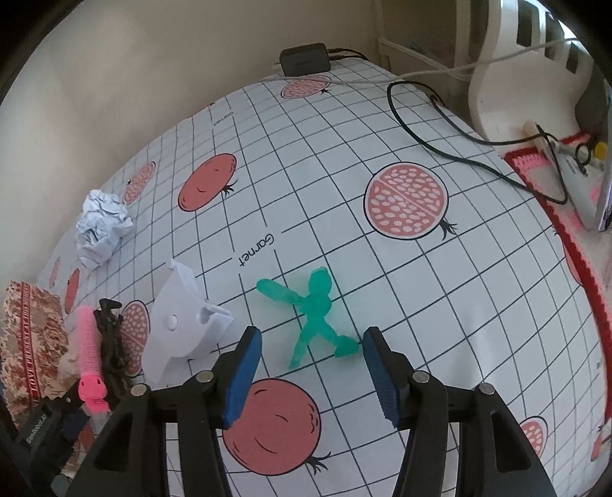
Is the distance from the camera to the spot at [471, 175] greater than the distance to the spot at [455, 121]? Answer yes or no. -> no
Which one's nearer, the spot at [382, 156] or the spot at [370, 241]? -> Measured from the camera, the closer of the spot at [382, 156] and the spot at [370, 241] is the spot at [370, 241].
Does the camera see the spot at [388, 462] from a shorter distance than the spot at [345, 123]? Answer yes or no. -> yes
